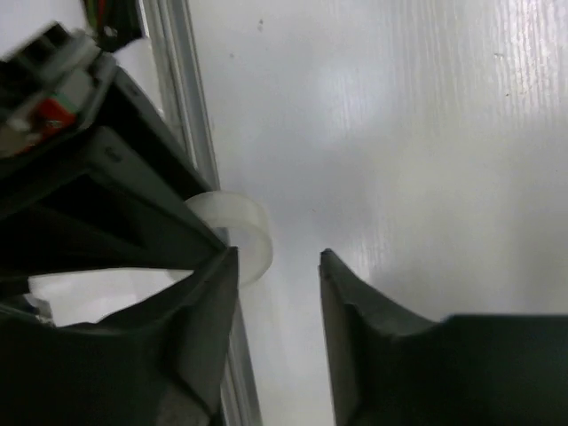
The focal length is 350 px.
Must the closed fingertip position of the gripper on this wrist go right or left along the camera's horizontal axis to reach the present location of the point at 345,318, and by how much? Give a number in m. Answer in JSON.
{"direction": "right", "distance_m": 0.018}

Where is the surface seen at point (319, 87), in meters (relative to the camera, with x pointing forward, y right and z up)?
(0.277, 0.022, 0.098)

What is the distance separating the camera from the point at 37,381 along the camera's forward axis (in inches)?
1.49

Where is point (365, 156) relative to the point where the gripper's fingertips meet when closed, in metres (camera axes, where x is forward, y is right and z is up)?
(0.117, 0.062, 0.060)

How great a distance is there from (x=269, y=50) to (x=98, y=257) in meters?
0.233

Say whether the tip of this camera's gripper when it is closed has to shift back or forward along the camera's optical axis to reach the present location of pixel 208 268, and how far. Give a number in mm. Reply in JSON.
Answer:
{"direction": "back", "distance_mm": 34}

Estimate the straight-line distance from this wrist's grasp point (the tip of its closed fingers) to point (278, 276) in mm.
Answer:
197

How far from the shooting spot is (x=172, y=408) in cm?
7.3

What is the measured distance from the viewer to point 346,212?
0.934ft

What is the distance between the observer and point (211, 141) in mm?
358

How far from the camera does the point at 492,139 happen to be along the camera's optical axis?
0.710ft

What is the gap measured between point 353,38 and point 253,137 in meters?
0.122

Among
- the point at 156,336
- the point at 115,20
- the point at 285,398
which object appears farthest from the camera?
the point at 115,20

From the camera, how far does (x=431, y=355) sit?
0.038 meters

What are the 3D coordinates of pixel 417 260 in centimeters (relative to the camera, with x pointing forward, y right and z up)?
(25.8, 9.3, -3.7)

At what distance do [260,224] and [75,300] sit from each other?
0.629 metres

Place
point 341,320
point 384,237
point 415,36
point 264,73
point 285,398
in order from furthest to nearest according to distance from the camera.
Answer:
point 285,398 → point 264,73 → point 384,237 → point 415,36 → point 341,320

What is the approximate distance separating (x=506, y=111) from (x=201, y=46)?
27.5 cm

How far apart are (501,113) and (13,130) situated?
236 mm

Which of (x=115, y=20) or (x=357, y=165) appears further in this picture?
(x=115, y=20)

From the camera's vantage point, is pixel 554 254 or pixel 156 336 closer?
pixel 156 336

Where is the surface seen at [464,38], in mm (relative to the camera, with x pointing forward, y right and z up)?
(214, 107, 107)

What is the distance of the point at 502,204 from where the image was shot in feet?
0.721

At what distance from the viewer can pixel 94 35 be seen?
428 mm

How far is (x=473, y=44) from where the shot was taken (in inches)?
8.35

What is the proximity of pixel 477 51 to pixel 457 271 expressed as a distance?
0.472 ft

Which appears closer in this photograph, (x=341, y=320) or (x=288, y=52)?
(x=341, y=320)
